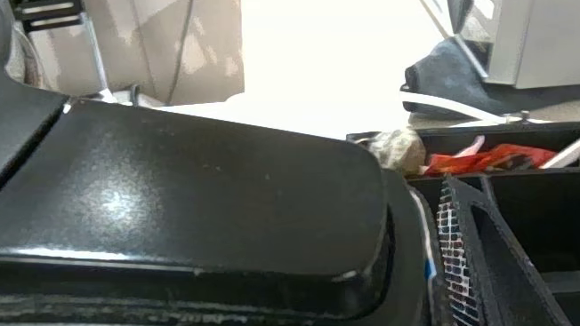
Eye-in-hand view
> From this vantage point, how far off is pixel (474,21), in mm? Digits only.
567
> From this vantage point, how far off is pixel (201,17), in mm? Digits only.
1633
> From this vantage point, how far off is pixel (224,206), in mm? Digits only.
62
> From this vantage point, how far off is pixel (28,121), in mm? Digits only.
70
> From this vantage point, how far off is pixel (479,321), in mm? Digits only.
77
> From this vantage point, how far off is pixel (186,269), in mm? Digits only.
54
